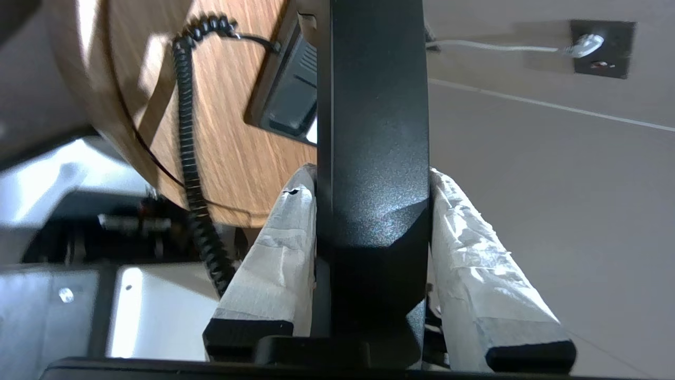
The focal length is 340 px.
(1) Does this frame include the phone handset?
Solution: Yes.
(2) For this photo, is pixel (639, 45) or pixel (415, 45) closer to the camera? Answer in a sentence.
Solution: It's pixel (415, 45).
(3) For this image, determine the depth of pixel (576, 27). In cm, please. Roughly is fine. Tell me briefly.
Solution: Approximately 58 cm.
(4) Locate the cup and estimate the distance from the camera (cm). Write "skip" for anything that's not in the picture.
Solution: skip
